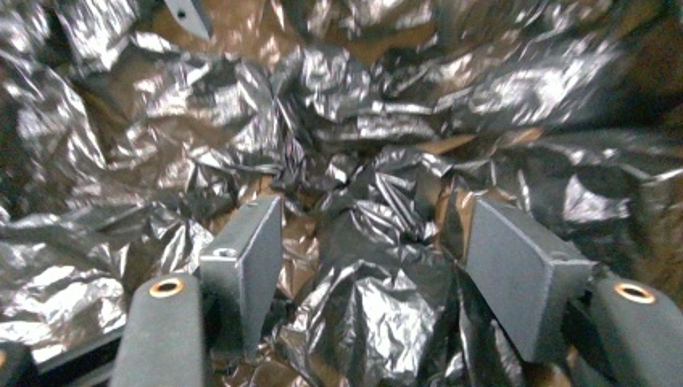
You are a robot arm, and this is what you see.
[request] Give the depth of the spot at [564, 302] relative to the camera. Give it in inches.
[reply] 2.7 in
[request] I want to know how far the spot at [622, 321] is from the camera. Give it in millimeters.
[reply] 55 mm
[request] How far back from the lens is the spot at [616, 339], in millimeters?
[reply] 54 mm
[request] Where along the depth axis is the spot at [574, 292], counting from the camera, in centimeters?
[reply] 6.7 cm
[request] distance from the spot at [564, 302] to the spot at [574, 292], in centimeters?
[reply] 0.3 cm
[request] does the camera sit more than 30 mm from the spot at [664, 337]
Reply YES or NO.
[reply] YES
